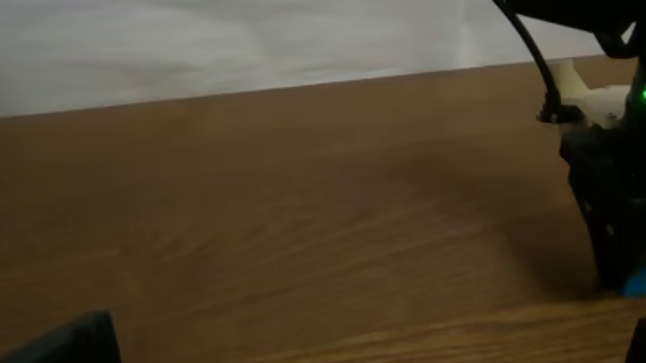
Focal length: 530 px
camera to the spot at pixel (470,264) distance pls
Roughly 36.2 centimetres from the viewpoint.
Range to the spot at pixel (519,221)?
Roughly 39.7 centimetres from the viewpoint.
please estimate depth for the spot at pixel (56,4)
Its depth is about 56.2 centimetres.
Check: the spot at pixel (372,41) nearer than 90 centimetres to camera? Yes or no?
Yes
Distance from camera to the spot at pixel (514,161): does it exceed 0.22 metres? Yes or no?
Yes
